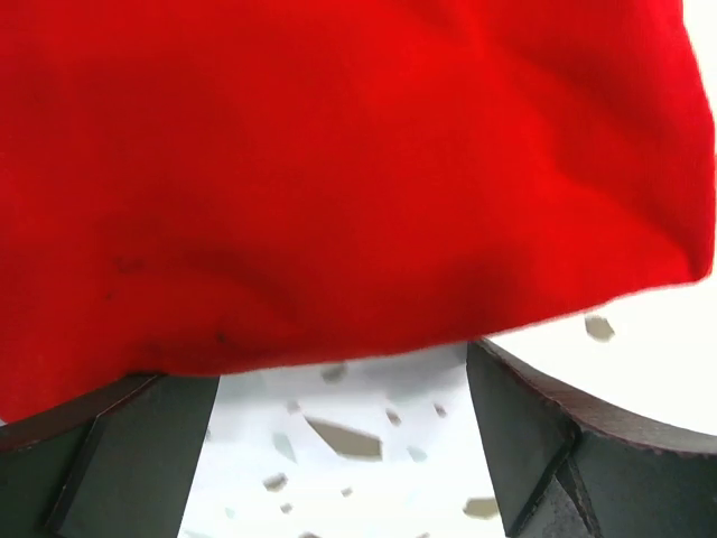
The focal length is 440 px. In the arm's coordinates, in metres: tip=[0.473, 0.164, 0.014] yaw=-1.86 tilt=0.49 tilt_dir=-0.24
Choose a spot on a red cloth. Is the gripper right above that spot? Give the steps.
Red cloth: pixel (248, 184)
Spot straight below the gripper: (341, 344)
Gap right in the picture ≈ -0.027 m
Gap up in the picture ≈ 0.055 m
Picture right, in the arm's axes = (cos(yaw), sin(yaw)) = (cos(-1.86), sin(-1.86)) = (-0.285, -0.958)
Picture up, in the arm's axes = (-sin(yaw), cos(yaw)) = (0.958, -0.285)
Move = gap right × picture right + gap up × picture up = -0.027 × (-0.285, -0.958) + 0.055 × (0.958, -0.285) = (0.060, 0.010) m
Target = tip + move = (0.473, 0.164) + (0.060, 0.010) = (0.533, 0.174) m
Distance to move = √(0.060² + 0.010²) = 0.061 m
Lined up (within 0.02 m)? 0.061 ≥ 0.02, so no
